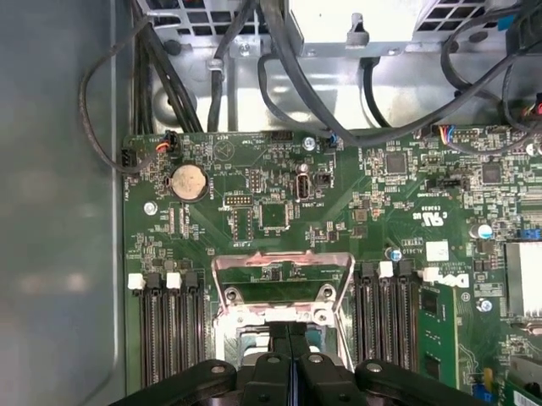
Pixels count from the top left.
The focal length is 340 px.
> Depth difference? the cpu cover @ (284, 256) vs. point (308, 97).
4.7 centimeters
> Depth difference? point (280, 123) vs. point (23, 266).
9.8 centimeters
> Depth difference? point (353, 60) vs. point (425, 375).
3.3 centimeters
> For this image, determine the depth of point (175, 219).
19.7 centimeters
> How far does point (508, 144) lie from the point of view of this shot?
20.2 centimeters
